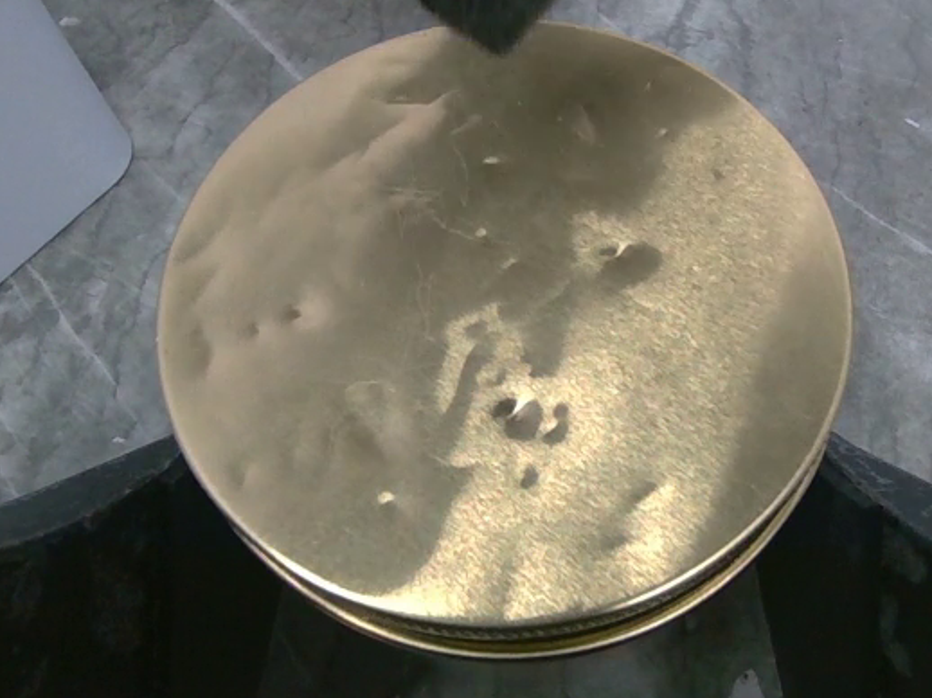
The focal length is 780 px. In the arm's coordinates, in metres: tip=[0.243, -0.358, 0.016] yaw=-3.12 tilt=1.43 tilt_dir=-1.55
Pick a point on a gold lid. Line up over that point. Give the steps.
Gold lid: at (506, 299)
Going straight down, the gripper lands at: (527, 396)
Offset right in the image ≈ -0.002 m
Offset up in the image ≈ -0.016 m, ignoring height (the point only appears above the landing spot because of the viewpoint)
Image right, in the arm's axes = (cos(yaw), sin(yaw)) = (cos(-3.12), sin(-3.12)) = (-1.000, -0.022)
Image up, in the arm's axes = (-sin(yaw), cos(yaw)) = (0.022, -1.000)
Move = offset right × image right + offset up × image up = -0.002 × (-1.000, -0.022) + (-0.016) × (0.022, -1.000) = (0.002, 0.016) m
Goal = tip + move = (0.243, -0.358) + (0.002, 0.016) = (0.245, -0.342) m
Length of the move = √(0.002² + 0.016²) = 0.016 m
Lined up before moving (within 0.02 m)? 0.016 < 0.02, so yes
